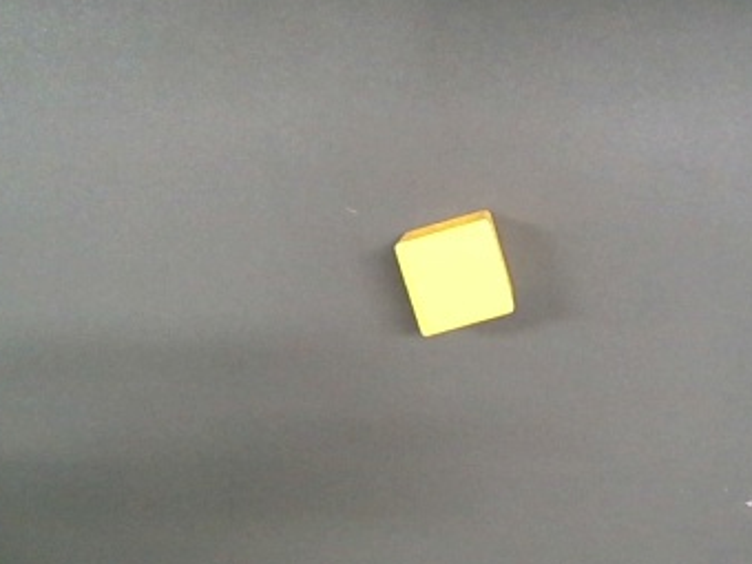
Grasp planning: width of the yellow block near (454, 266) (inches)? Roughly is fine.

2 in.

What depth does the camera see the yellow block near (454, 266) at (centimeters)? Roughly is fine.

43 cm.

